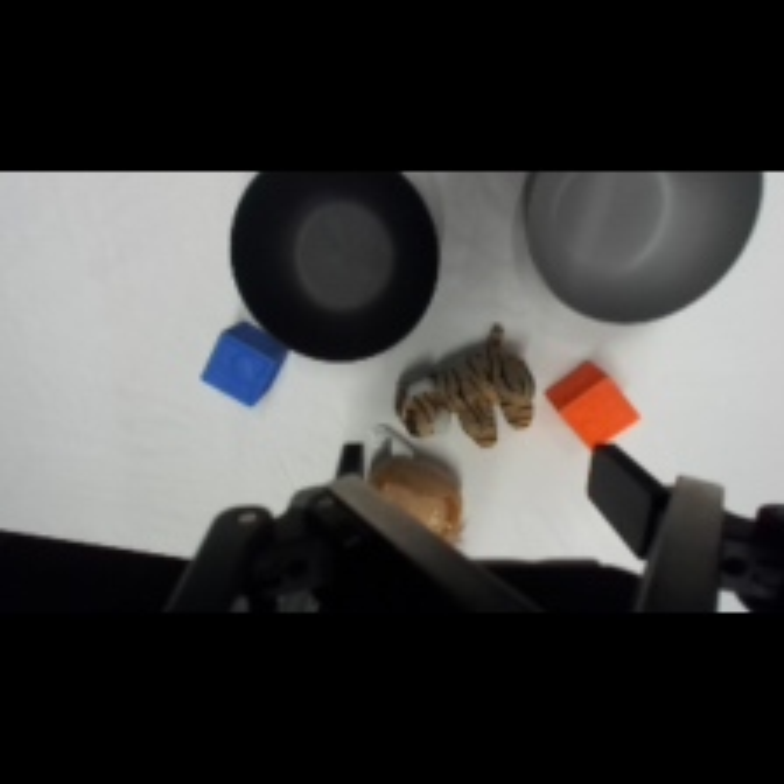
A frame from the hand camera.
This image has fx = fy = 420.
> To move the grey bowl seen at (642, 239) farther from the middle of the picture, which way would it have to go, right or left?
right
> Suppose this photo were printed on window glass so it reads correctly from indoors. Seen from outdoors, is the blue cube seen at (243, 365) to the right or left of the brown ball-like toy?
right
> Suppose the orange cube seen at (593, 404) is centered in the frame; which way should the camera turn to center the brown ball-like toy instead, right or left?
left
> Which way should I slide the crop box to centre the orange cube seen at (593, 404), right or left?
right
